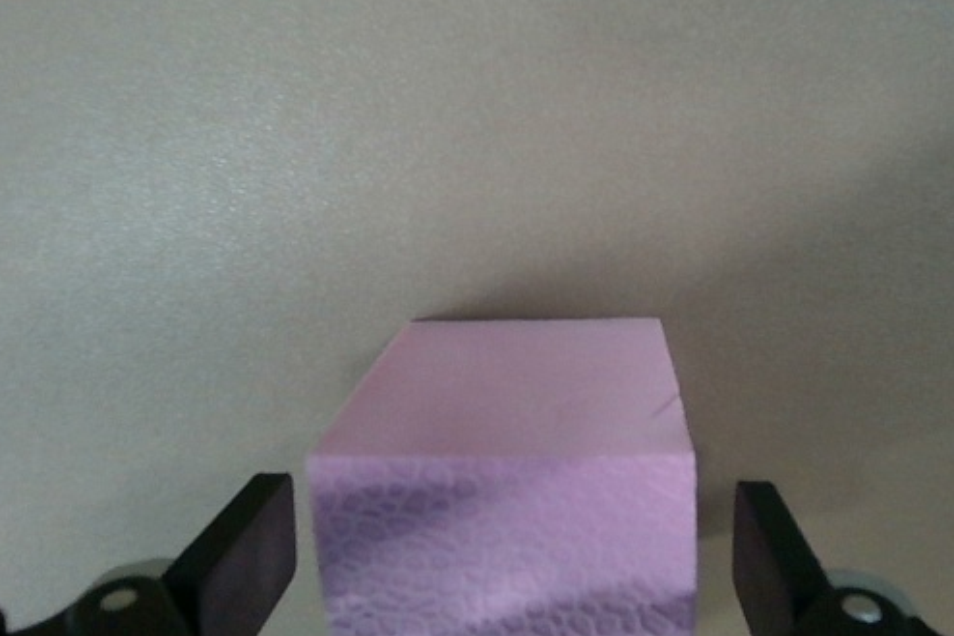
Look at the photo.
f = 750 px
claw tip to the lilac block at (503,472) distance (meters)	0.060
